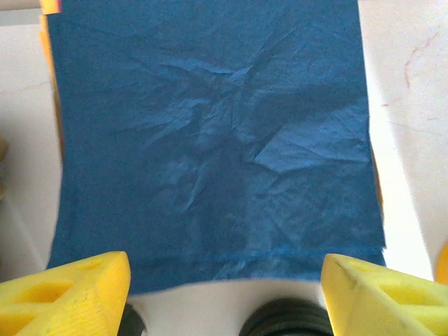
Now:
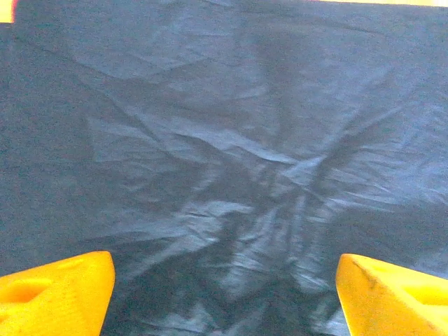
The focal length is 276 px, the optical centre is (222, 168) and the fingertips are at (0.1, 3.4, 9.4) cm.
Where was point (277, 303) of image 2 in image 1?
[226, 151]
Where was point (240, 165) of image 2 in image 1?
[200, 78]
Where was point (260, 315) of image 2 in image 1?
[218, 157]
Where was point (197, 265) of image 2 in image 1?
[181, 136]
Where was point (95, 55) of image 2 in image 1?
[110, 24]
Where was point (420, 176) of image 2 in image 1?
[309, 69]
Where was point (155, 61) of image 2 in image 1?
[144, 23]
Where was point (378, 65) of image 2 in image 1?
[280, 3]
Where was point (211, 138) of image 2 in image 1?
[182, 64]
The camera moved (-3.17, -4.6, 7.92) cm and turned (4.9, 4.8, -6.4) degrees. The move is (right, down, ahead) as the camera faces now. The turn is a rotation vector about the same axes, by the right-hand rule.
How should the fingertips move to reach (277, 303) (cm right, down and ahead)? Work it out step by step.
Match in image 1: (226, 151)
Lens distortion: small
Corrected for the turn = (226, 151) rotated by (-4.9, -4.8, 6.4) degrees = (203, 174)
Parallax in y = 174 - 303 = -129 px
Pixels from centre = 174 - 168 = 6 px
Depth = (focal length * move down - pixels from centre * move ahead) / parallax = (276 * (-4.6) - 6 * 7.92) / (-129) = (-1269.6 - 47.52) / (-129) = -1317.12 / (-129) = 10.2 cm
Right of the camera = (x - centre x) * depth / focal length = (277 - 222) * 10.2 / 276 = 2.0 cm
Down from the camera = (y - centre y) * depth / focal length = (303 - 168) * 10.2 / 276 = 5.0 cm
From the fingertips = (right, down, depth) - fingertips = (2.0, 5.0, 10.2) - (0.1, 3.4, 9.4) = (1.9, 1.6, 0.8) cm
Between the fingers? no
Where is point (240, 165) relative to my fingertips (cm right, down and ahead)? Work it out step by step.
Match in image 1: (200, 78)
Lens distortion: small
Corrected for the turn = (200, 78) rotated by (-4.9, -4.8, 6.4) degrees = (186, 100)
Parallax in y = 100 - 165 = -65 px
Pixels from centre = 100 - 168 = -68 px
Depth = (focal length * move down - pixels from centre * move ahead) / parallax = (276 * (-4.6) - (-68) * 7.92) / (-65) = (-1269.6 - (-538.56)) / (-65) = -731.04 / (-65) = 11.2 cm
Right of the camera = (x - centre x) * depth / focal length = (240 - 222) * 11.2 / 276 = 0.7 cm
Down from the camera = (y - centre y) * depth / focal length = (165 - 168) * 11.2 / 276 = -0.1 cm
From the fingertips = (right, down, depth) - fingertips = (0.7, -0.1, 11.2) - (0.1, 3.4, 9.4) = (0.6, -3.5, 1.8) cm
Between the fingers? no
